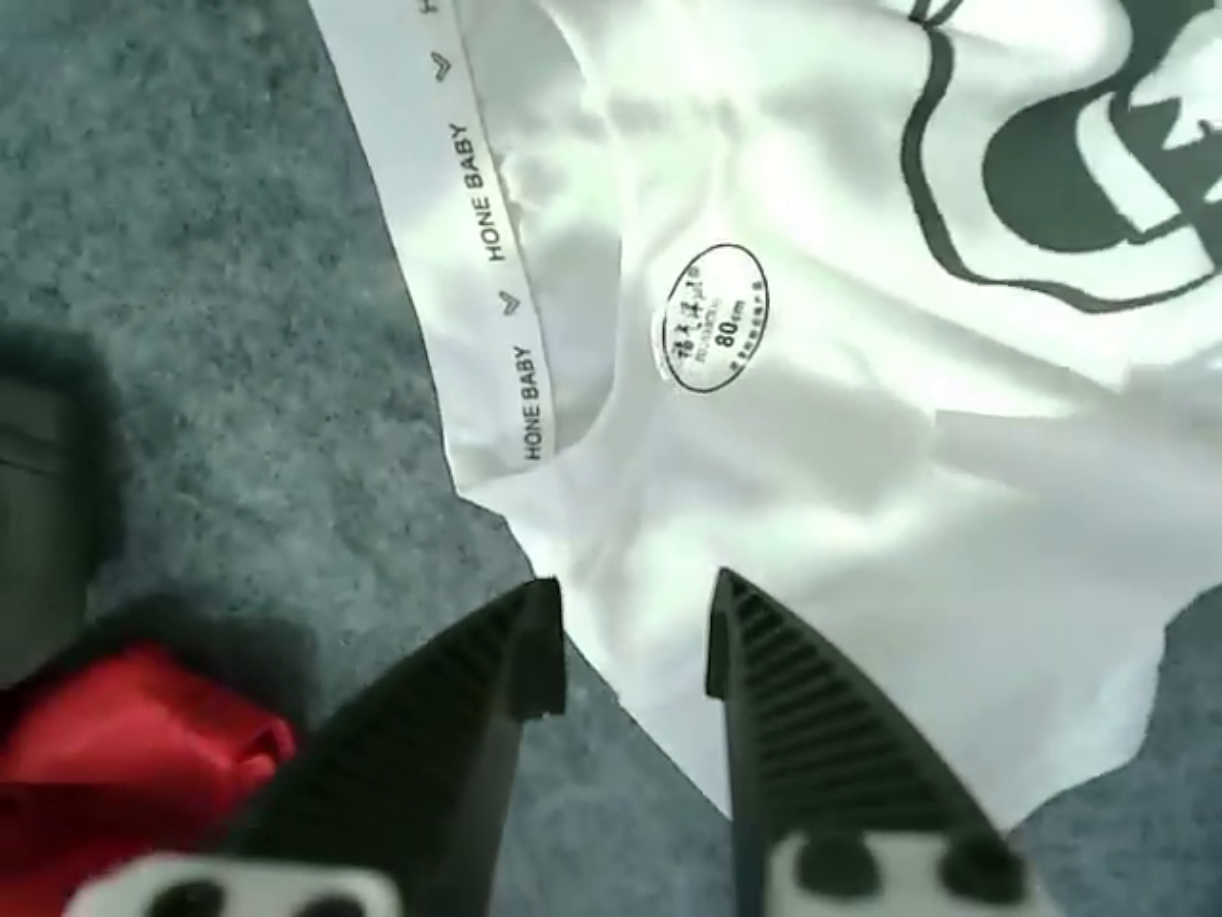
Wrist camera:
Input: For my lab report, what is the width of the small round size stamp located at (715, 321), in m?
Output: 0.023 metres
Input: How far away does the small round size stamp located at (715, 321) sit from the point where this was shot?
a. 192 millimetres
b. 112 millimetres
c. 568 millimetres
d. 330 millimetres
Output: a
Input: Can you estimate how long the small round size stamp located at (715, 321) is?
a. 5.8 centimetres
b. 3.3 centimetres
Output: b
